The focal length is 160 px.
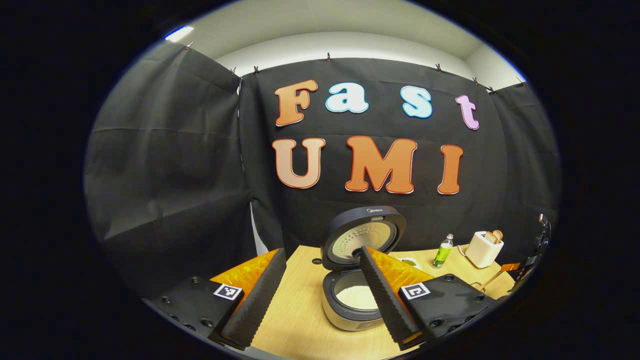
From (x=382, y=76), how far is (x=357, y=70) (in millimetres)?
162

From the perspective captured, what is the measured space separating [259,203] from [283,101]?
794 millimetres

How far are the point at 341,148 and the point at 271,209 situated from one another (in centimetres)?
67.3

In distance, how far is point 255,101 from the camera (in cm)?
95.6

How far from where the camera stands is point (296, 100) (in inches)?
34.20

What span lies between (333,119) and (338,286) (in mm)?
880

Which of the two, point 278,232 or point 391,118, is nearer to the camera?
point 391,118

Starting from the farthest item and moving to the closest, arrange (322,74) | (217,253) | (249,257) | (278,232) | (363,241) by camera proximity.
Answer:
(278,232), (249,257), (322,74), (217,253), (363,241)

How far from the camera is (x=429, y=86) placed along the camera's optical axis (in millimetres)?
649

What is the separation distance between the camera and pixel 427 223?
737mm

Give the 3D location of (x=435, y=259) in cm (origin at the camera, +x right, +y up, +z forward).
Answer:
(55.2, -42.8, 53.8)

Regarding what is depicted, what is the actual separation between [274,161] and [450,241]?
1115mm

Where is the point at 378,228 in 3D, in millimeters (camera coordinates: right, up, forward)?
(145, -137, 374)

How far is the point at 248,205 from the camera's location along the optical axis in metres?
1.01

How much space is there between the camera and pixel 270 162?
100.9 cm

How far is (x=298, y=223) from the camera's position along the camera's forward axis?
0.99 meters

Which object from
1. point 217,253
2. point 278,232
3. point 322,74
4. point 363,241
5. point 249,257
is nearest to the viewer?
point 363,241

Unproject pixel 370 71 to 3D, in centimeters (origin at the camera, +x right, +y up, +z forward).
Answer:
(30.4, 77.9, 73.6)

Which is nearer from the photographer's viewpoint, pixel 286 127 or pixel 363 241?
pixel 363 241

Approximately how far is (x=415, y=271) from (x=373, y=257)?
0.148 feet

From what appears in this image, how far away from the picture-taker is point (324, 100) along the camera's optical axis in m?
0.83

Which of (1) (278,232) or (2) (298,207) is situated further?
(1) (278,232)

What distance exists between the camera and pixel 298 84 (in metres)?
0.85
